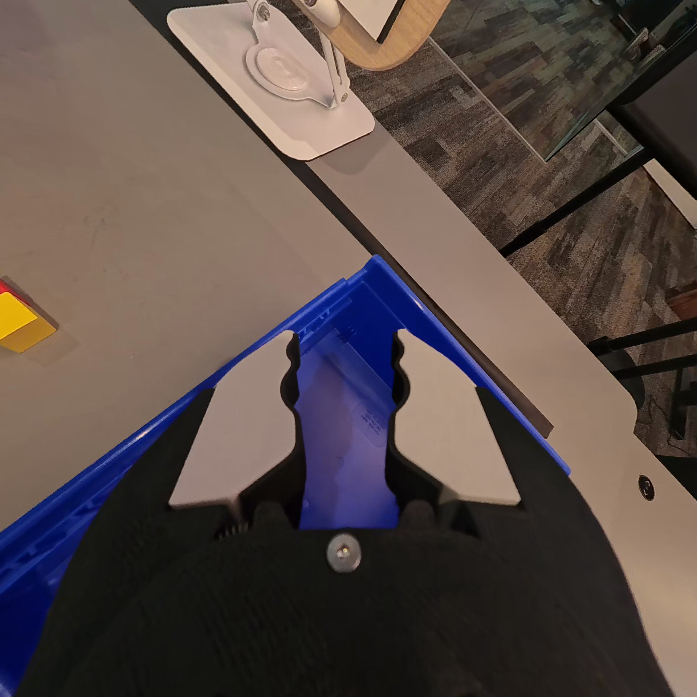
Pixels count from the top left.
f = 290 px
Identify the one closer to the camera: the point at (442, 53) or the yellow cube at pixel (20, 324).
yellow cube at pixel (20, 324)

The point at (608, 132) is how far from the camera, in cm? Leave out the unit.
273.9

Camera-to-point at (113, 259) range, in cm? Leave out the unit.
24.0

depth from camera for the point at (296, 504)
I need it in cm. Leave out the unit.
23.1

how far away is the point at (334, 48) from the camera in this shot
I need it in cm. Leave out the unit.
29.5

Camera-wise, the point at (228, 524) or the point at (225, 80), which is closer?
point at (228, 524)

